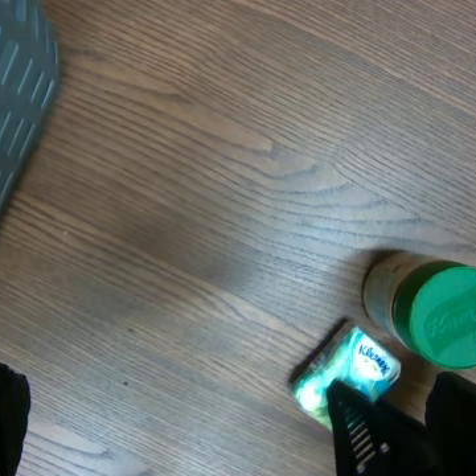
In the photo, the jar is found to the right of the gripper.
